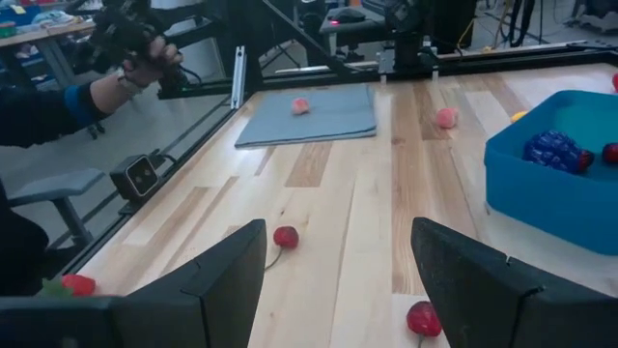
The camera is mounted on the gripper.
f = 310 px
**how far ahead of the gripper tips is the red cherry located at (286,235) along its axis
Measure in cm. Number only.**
16.4

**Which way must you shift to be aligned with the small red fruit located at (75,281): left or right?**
left

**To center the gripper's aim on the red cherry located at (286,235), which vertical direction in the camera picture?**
down

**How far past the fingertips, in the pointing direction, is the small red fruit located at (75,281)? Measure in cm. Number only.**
13.2

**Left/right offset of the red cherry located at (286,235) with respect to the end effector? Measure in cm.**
left 3.4

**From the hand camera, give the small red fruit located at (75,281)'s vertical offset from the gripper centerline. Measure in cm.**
down 13.3

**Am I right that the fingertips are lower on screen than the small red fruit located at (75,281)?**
no

